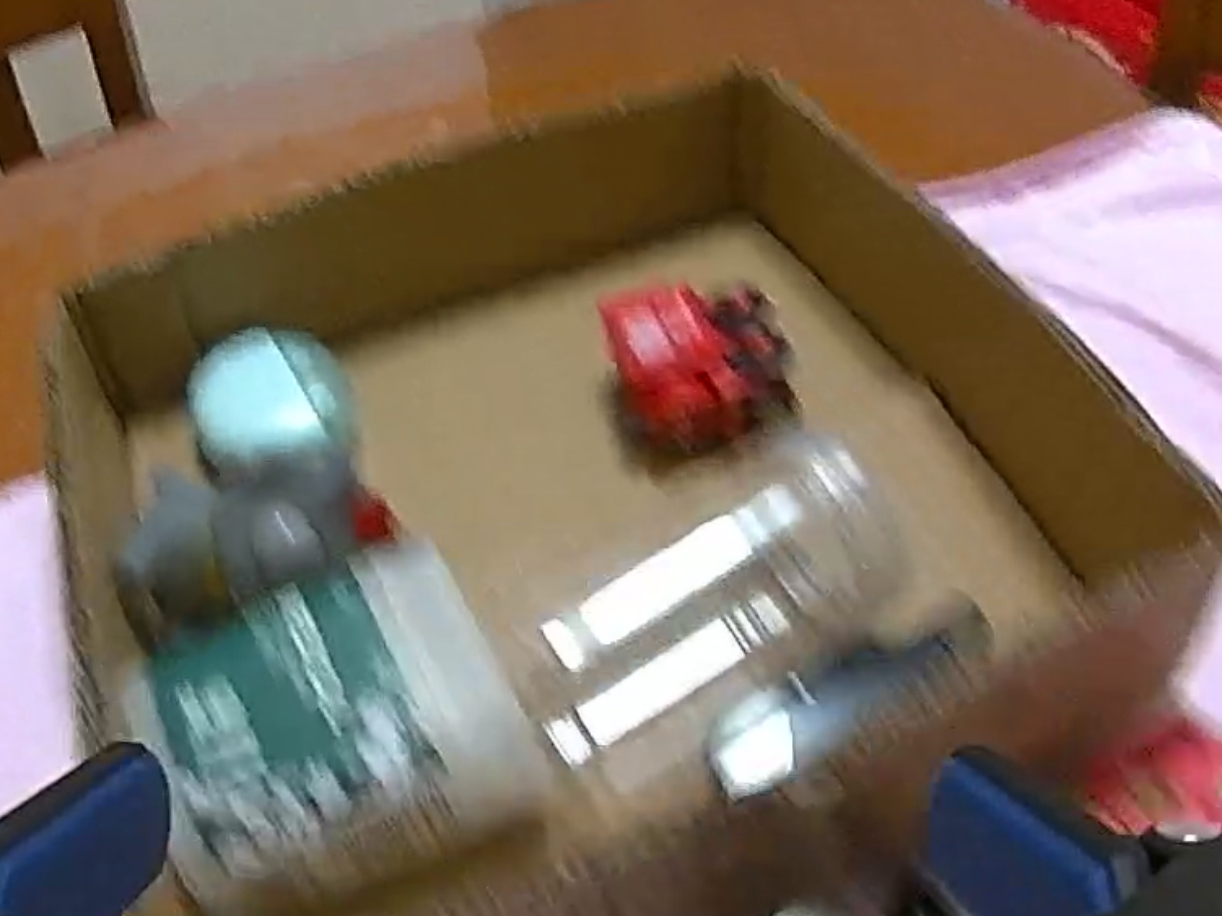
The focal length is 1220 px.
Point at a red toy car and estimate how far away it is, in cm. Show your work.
Pixel: (705, 365)
Edges: (617, 380), (787, 349)
Size in pixels = √((787 - 617)² + (380 - 349)²) = 173 px
True size ≈ 5.0 cm
Depth = focal length × true size / size in pixels = 1220 × 5.0 / 173 = 35.3 cm
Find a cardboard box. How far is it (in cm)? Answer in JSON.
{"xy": [451, 275], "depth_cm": 41.2}
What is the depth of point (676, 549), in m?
0.275
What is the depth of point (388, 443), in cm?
37.7
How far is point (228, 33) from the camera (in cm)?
200.5
